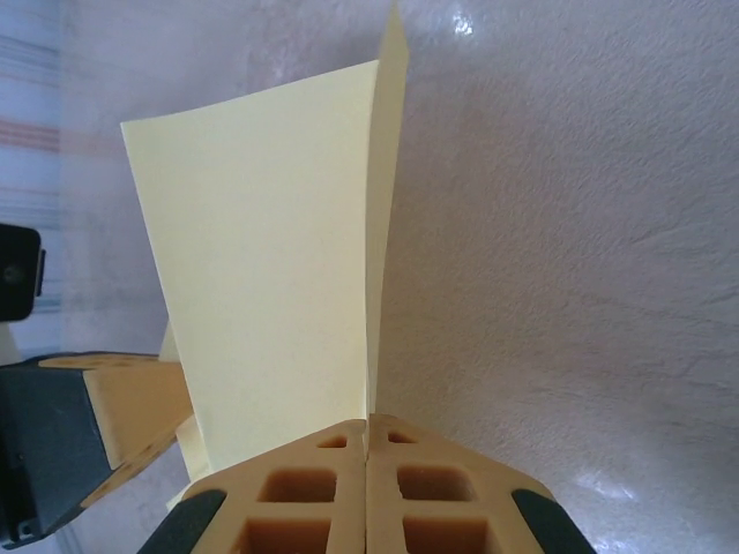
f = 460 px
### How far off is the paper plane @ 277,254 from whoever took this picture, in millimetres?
~158 millimetres

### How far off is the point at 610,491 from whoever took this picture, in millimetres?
~101 millimetres

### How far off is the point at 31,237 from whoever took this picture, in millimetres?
~201 millimetres

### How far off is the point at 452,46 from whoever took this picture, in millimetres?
~129 millimetres

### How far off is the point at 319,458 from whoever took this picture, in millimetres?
~73 millimetres

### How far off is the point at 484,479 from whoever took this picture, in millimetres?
~66 millimetres

